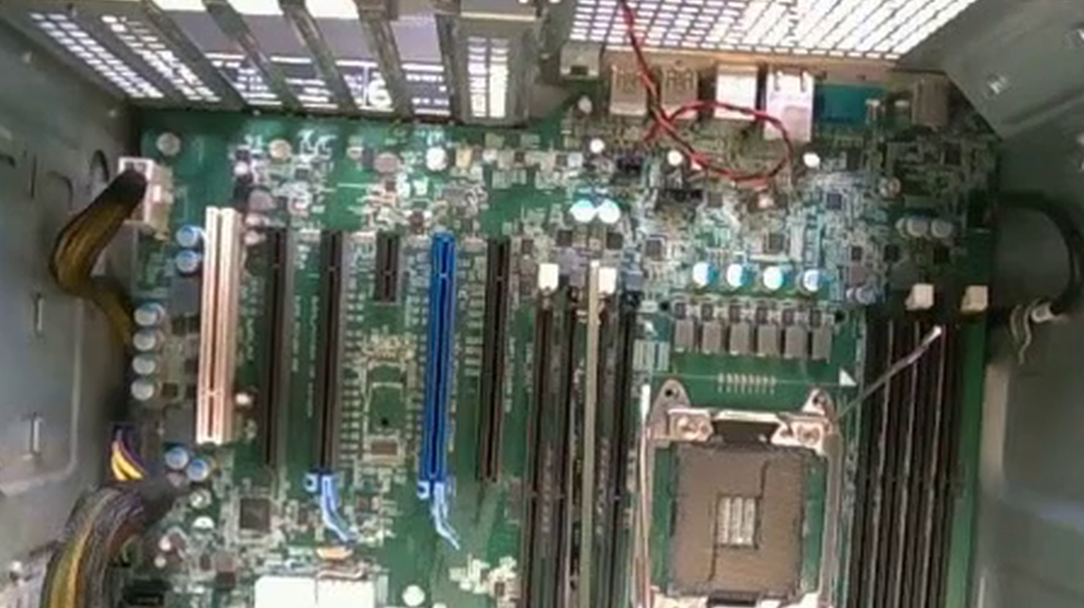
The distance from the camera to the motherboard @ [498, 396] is fourteen inches.
